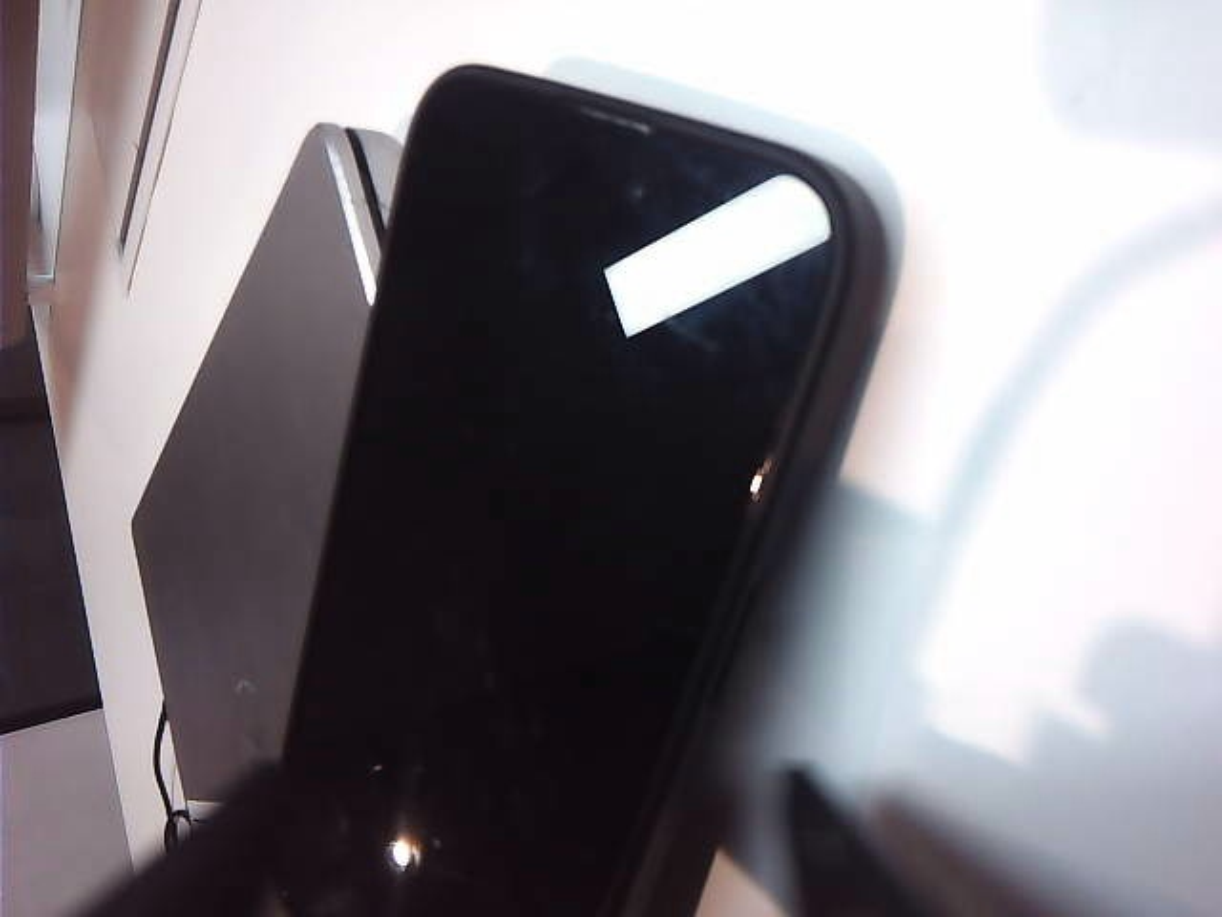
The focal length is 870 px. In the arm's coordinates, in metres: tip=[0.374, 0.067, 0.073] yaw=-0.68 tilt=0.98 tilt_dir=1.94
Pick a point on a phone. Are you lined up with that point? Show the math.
Phone: at (573, 497)
Spot straight below the gripper: (684, 744)
Gap right in the image: about -0.020 m
Gap up in the image: about 0.029 m
Image right, in the arm's axes = (cos(yaw), sin(yaw)) = (cos(-0.68), sin(-0.68)) = (0.778, -0.629)
Image up, in the arm's axes = (-sin(yaw), cos(yaw)) = (0.629, 0.778)
Move = gap right * image right + gap up * image up = -0.020 * (0.778, -0.629) + 0.029 * (0.629, 0.778) = (0.003, 0.035) m
New position = tip + move = (0.374, 0.067) + (0.003, 0.035) = (0.377, 0.102) m
Distance to move = sqrt(0.003^2 + 0.035^2) = 0.035 m
Lined up (within 0.02 m)? 0.035 >= 0.02, so no
